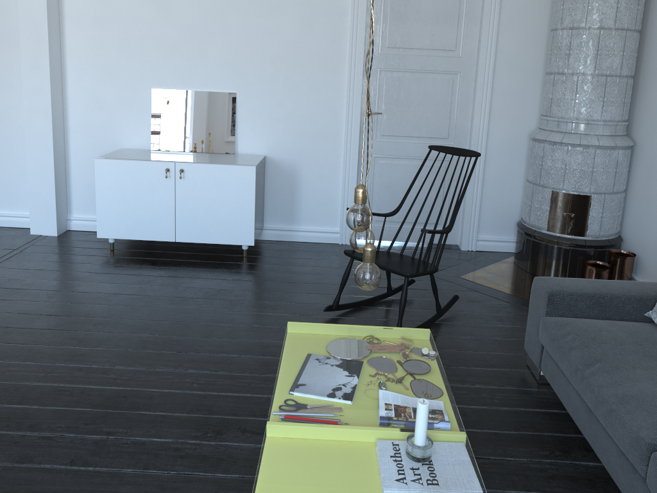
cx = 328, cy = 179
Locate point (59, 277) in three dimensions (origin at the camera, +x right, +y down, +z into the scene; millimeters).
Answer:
(-1814, 664, 3808)

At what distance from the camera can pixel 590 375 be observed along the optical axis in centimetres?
219

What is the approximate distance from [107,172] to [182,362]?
76.3 inches

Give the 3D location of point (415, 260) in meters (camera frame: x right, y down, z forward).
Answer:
(0.53, 0.50, 3.45)

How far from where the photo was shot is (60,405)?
94.7 inches

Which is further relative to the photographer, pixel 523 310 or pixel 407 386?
pixel 407 386

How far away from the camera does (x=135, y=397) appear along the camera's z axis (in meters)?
2.49

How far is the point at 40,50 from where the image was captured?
14.5ft

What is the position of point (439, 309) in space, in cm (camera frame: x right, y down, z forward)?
(67, 78, 340)

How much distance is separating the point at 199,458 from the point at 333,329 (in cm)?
797

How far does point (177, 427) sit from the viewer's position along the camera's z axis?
2289 millimetres

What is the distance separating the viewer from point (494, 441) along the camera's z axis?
7.53 ft

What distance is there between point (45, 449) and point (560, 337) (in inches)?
84.1

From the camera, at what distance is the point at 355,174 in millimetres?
4714

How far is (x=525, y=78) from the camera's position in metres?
4.57

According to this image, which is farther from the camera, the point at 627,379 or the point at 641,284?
the point at 641,284

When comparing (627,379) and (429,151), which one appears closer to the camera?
(627,379)

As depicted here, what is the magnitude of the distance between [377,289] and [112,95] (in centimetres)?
269

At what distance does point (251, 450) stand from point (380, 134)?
3017mm

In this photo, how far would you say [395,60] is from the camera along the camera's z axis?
461 cm

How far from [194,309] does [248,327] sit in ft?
1.35

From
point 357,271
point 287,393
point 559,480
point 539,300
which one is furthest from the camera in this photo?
point 287,393

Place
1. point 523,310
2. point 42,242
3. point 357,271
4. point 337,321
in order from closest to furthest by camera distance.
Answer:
point 357,271
point 337,321
point 523,310
point 42,242
